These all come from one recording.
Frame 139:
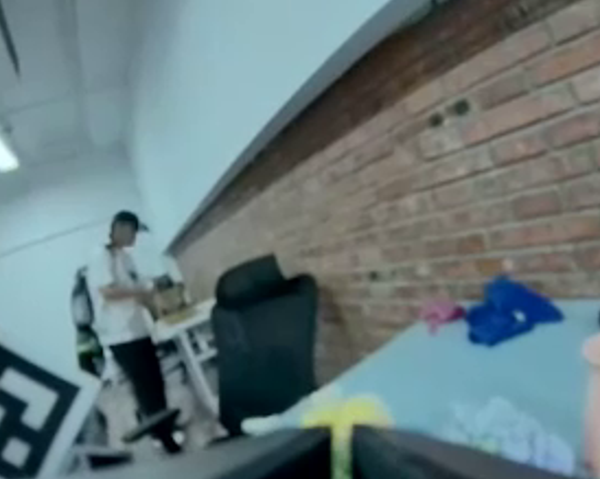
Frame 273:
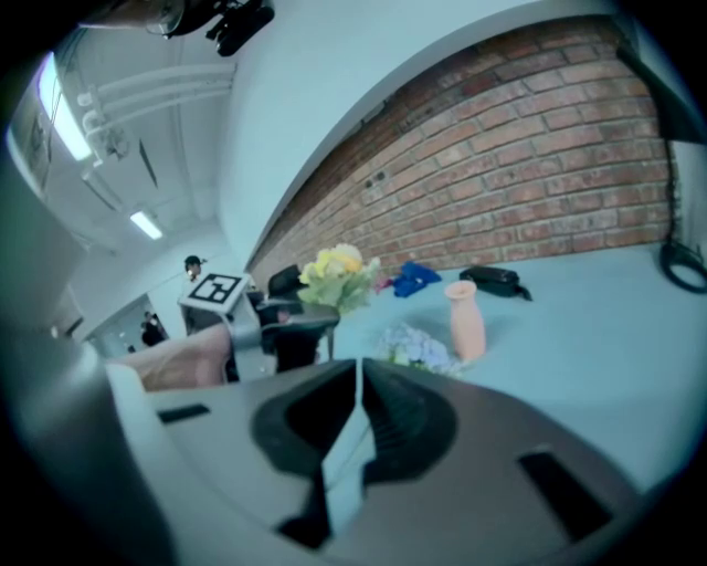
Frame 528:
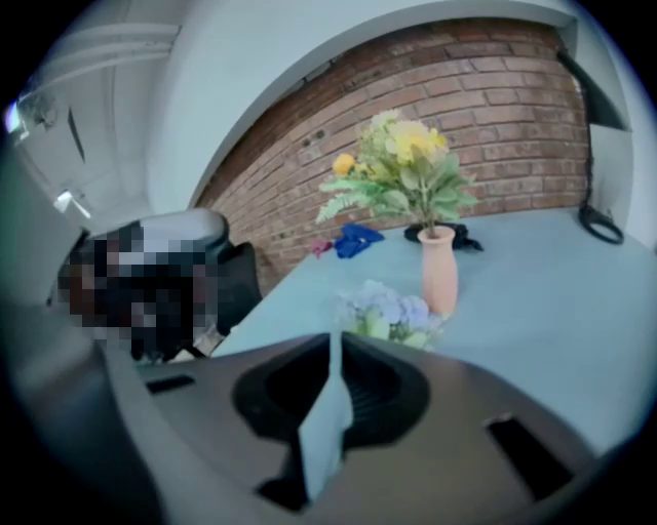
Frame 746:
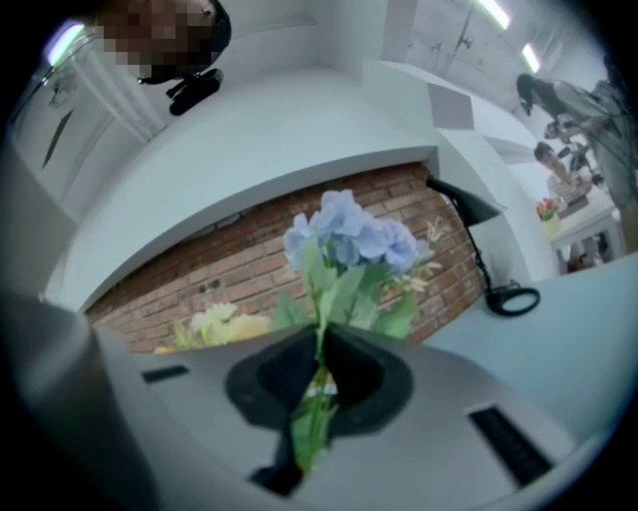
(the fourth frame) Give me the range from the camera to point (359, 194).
Approximately 571 mm.
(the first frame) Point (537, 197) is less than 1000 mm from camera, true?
Yes
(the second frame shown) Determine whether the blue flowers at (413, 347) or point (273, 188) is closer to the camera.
It looks like the blue flowers at (413, 347) is nearer.
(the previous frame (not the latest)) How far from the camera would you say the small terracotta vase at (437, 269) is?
Its depth is about 182 mm.
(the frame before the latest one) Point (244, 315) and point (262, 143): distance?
I get 1004 mm.
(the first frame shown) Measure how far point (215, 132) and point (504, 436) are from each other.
roughly 1485 mm
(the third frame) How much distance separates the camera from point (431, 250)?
179 mm, roughly.
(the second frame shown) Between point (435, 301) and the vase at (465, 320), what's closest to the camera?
That would be the vase at (465, 320).
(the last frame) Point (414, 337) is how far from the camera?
The camera is 407 mm from point (414, 337).
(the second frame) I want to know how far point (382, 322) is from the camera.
475 mm.
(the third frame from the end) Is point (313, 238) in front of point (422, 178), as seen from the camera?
No
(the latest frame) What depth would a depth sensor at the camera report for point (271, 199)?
Point (271, 199) sits about 526 mm away.
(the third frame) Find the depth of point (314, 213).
Around 707 mm.
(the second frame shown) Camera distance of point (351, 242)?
That's 897 mm.
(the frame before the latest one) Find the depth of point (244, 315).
It's roughly 888 mm from the lens.
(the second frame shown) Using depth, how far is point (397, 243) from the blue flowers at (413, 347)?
Somewhere around 545 mm.
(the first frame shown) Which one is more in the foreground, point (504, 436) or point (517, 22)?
Point (504, 436) is the nearer one.
